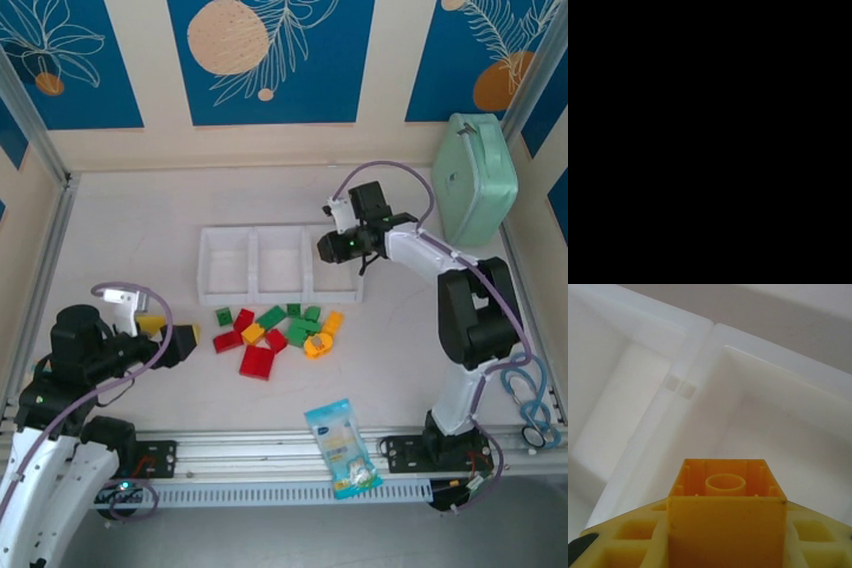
Query: The yellow-orange brick at [724, 500] relative to the end effector axis, up/down, as seen from the wrist camera (millimeters)? Just the number. Positive means up.
Result: +28
